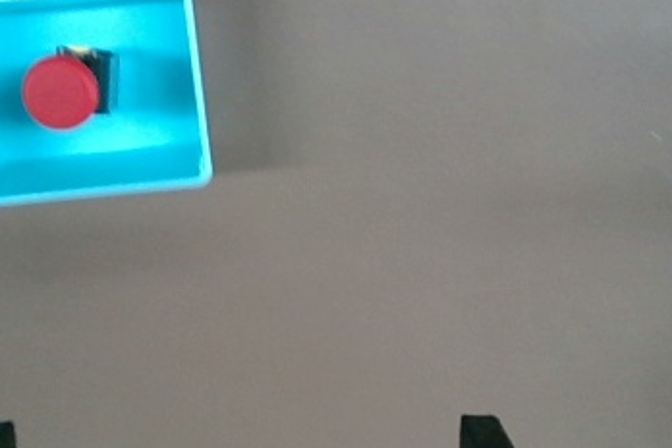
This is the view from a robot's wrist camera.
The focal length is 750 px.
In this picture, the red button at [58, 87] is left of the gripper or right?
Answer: left
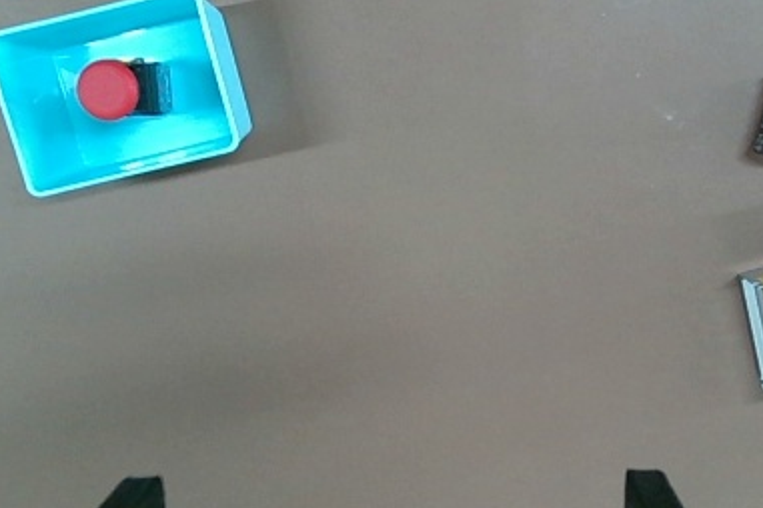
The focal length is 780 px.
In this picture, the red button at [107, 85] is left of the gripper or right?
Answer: left
